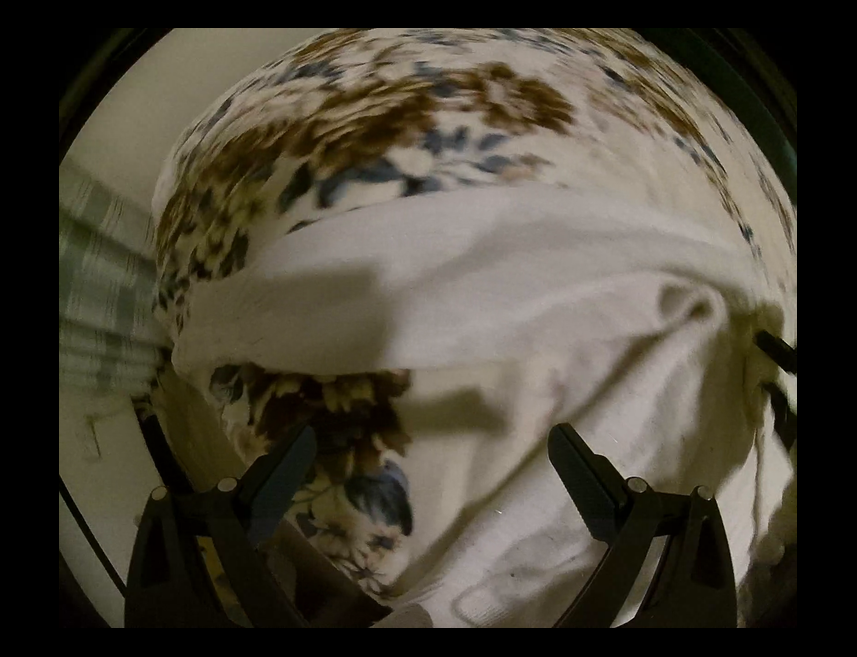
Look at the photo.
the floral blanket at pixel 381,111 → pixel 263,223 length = 163 mm
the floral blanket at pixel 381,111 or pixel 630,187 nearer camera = pixel 630,187
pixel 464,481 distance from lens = 161 mm
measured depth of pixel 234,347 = 187 mm
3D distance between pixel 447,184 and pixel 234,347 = 211 mm
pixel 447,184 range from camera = 191 mm
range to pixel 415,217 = 187 mm
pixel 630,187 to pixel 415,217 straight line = 203 mm
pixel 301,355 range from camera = 183 mm
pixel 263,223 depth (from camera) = 205 mm
